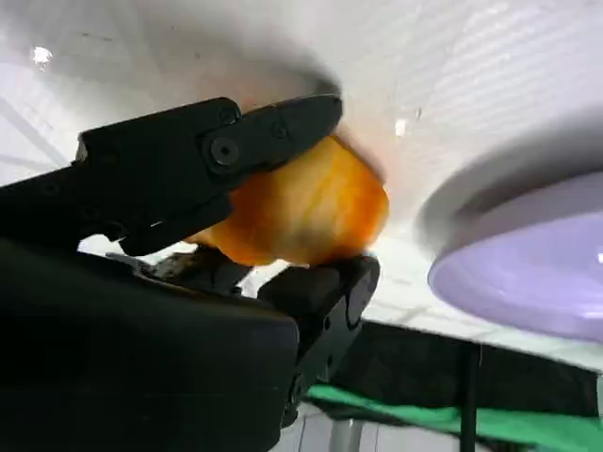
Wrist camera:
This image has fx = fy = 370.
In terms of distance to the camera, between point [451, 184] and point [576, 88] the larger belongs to point [451, 184].
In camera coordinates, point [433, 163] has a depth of 0.145 meters.
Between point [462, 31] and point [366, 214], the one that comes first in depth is point [462, 31].
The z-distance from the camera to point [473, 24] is 0.089 meters.
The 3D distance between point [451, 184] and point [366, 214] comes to 0.051 meters.
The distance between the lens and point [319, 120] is 0.099 meters.
